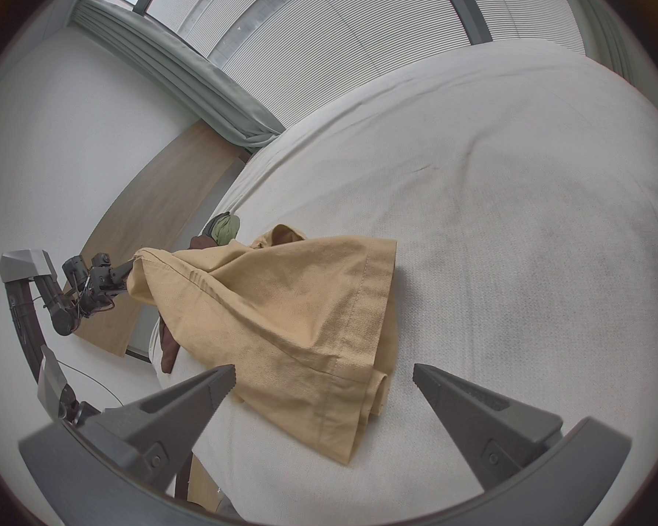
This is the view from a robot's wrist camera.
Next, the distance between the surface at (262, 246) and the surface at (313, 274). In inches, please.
2.8 inches
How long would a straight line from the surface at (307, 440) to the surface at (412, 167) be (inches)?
11.9 inches
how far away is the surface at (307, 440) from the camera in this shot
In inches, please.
4.0 inches
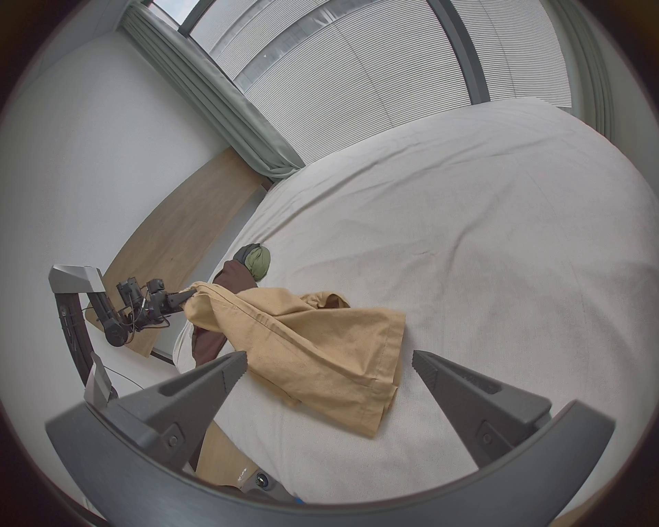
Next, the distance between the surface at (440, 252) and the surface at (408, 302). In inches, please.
4.2 inches
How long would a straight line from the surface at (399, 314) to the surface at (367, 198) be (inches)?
15.1 inches
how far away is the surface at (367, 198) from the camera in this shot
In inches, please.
19.9 inches
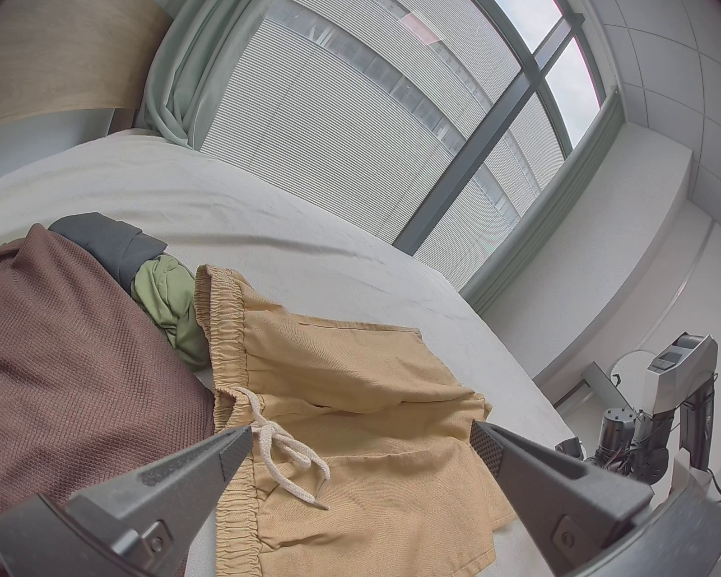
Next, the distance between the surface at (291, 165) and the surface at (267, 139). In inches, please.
6.9 inches
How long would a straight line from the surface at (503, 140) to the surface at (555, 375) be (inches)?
86.9 inches
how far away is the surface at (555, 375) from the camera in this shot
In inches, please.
73.6 inches
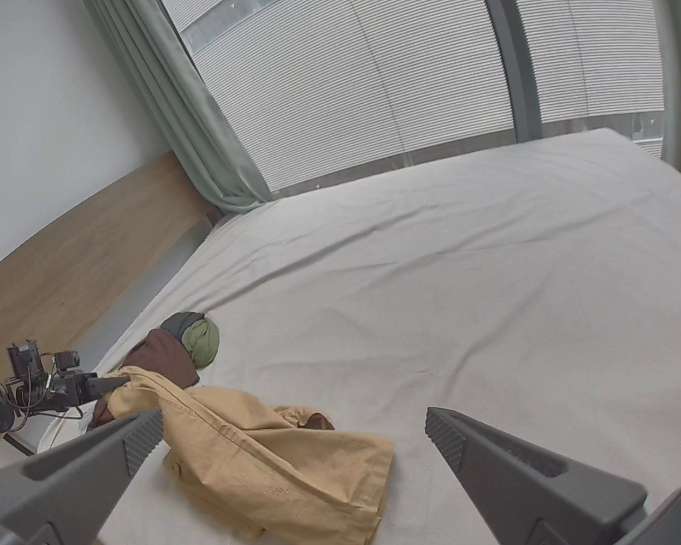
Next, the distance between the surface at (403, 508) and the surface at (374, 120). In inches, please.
52.5 inches
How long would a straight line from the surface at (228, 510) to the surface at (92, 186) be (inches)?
49.4 inches
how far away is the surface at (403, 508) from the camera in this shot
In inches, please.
11.4 inches
